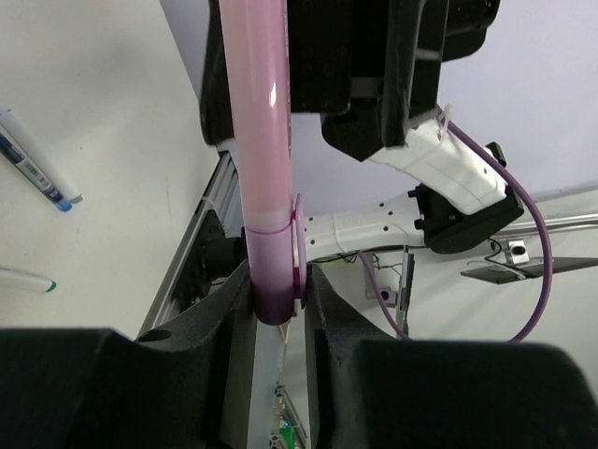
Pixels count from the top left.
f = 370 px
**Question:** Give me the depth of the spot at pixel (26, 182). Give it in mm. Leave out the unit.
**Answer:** 299

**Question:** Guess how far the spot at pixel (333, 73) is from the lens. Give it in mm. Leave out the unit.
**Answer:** 163

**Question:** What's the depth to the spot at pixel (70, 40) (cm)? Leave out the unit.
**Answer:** 36.9

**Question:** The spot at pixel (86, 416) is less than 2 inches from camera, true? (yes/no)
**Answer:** Yes.

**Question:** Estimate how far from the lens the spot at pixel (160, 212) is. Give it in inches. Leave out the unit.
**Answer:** 19.4

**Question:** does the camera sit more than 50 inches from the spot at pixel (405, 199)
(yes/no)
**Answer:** No.

